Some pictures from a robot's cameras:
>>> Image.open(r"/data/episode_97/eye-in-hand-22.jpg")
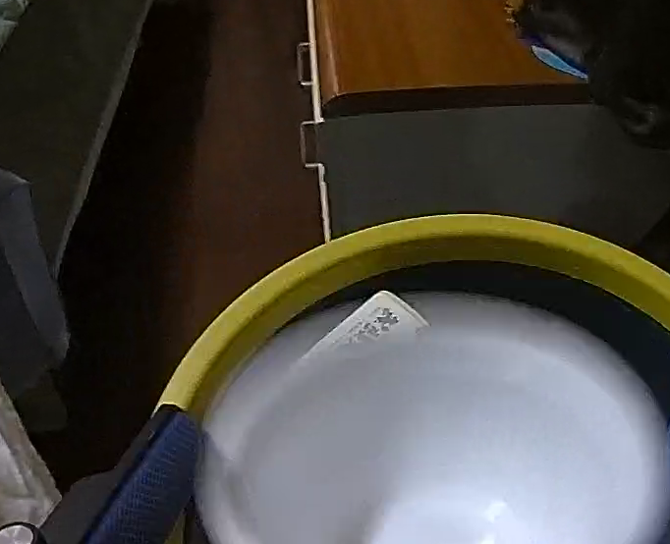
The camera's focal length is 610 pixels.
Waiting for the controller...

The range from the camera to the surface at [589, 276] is 24 cm.
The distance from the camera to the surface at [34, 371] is 50 cm.
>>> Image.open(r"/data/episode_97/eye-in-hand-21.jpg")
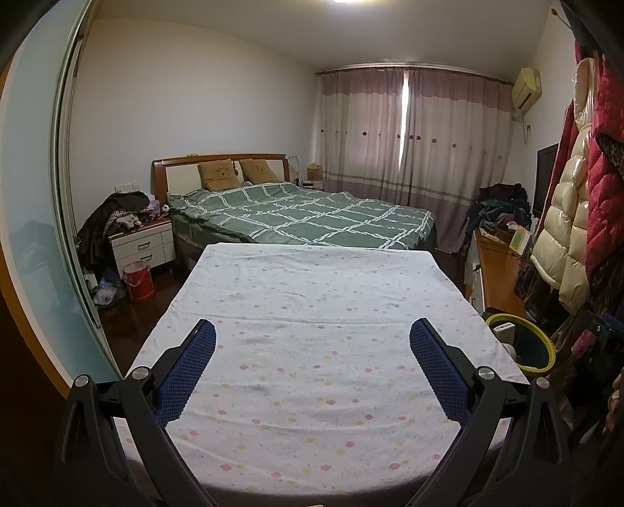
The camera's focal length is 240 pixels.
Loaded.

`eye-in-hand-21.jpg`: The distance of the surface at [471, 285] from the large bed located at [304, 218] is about 139 cm.
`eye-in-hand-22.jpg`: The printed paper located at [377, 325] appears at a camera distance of 23 cm.
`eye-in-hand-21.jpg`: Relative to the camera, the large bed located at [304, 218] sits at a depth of 173 cm.
